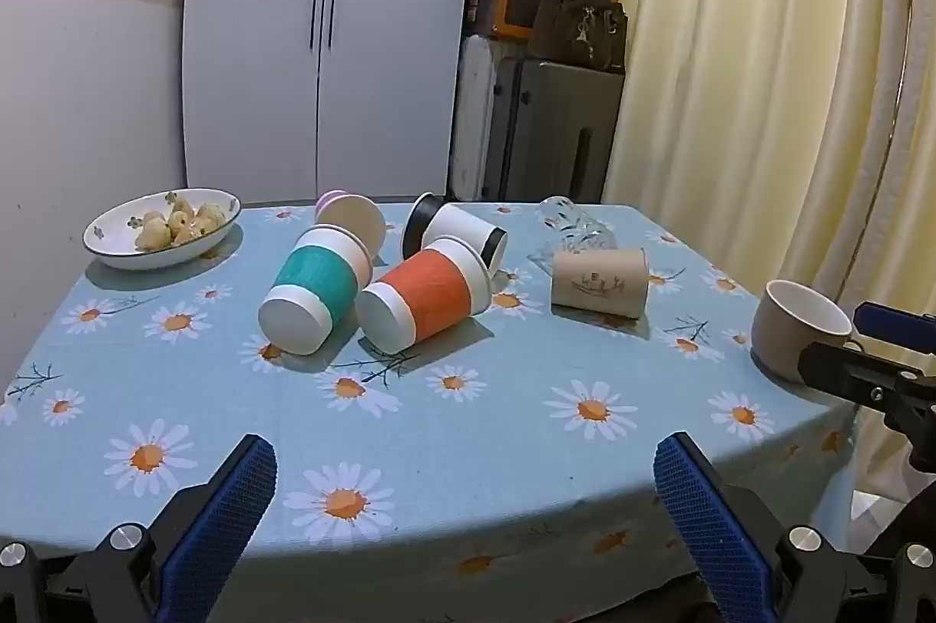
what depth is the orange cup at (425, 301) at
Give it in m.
Depth: 0.348 metres.

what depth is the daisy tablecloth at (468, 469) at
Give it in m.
Depth: 0.275 metres.

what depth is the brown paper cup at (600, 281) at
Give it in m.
Depth: 0.416 metres.

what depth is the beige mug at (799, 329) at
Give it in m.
Depth: 0.342 metres.

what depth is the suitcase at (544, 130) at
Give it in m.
Depth: 1.293 metres.

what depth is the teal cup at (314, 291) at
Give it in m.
Depth: 0.332 metres.

